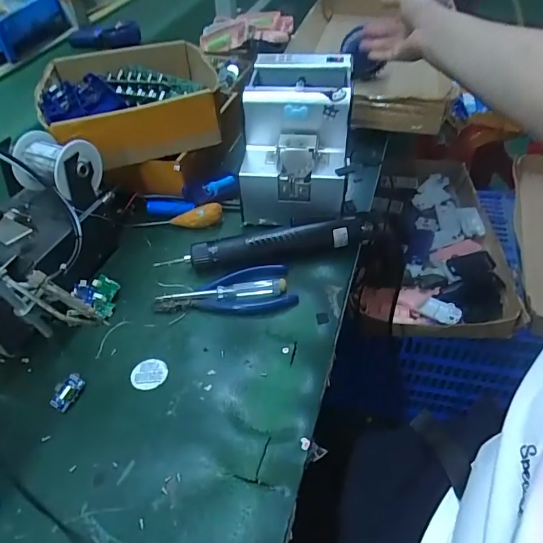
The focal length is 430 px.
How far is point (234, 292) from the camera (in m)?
0.461
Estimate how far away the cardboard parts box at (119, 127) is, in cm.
58.8
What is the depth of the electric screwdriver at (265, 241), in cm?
50.1
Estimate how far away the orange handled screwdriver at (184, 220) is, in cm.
55.5
